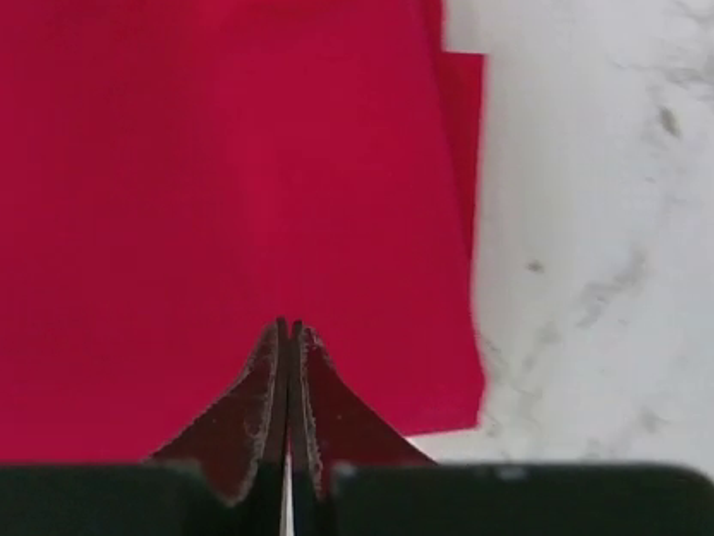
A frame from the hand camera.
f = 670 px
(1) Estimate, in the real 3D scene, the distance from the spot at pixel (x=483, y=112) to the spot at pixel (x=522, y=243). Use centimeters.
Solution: They're about 5.5 centimetres apart.
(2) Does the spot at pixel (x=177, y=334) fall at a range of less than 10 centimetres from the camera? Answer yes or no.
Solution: No
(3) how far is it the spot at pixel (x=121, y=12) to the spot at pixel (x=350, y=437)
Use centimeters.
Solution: Roughly 17.9 centimetres in a straight line.
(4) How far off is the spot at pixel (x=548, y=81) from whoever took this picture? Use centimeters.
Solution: 27.1 centimetres.
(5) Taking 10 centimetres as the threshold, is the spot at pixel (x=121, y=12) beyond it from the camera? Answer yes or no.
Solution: Yes
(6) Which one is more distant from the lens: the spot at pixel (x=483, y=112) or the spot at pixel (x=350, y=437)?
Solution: The farther one is the spot at pixel (x=483, y=112).
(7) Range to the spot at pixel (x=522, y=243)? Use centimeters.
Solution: Roughly 27.0 centimetres from the viewpoint.
